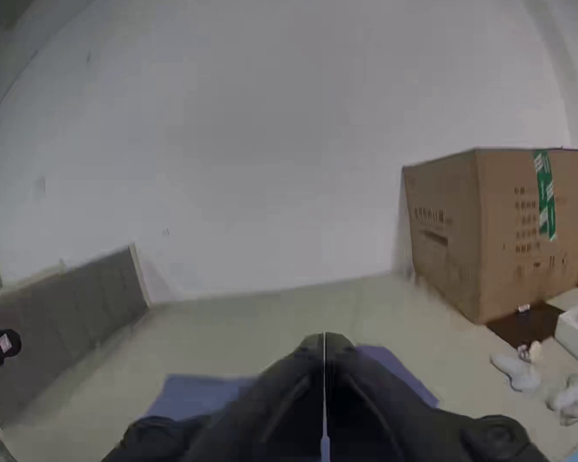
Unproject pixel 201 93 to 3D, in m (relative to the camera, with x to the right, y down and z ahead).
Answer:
(-0.481, -0.724, 1.129)

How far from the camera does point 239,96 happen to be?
3.647 ft

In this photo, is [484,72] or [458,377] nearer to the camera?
[458,377]

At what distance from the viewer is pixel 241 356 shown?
67.9cm

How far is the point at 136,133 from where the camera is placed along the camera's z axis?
3.955 feet

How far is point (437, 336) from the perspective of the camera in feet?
1.799

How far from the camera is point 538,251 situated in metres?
0.461

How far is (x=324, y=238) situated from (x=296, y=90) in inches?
29.35

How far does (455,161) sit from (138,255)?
1.600 m

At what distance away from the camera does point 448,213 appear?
2.208ft

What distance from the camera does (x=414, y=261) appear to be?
108.9cm

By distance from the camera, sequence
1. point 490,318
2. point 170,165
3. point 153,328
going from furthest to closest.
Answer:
point 170,165 > point 153,328 > point 490,318

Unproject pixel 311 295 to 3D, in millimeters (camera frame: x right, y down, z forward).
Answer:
(96, 285, 1054)

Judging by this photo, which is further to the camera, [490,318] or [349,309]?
[349,309]

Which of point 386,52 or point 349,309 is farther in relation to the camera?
point 386,52

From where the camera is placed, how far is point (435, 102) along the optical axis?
0.988 m

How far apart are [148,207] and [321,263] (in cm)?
100.2

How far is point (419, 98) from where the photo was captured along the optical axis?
0.998 m

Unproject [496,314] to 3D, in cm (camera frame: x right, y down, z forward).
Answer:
(60.2, 24.9, 51.4)

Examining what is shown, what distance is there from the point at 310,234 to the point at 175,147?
855 mm

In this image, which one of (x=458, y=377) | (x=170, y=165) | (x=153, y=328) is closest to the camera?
(x=458, y=377)

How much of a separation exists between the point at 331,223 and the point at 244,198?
17.30 inches

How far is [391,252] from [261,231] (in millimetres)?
650
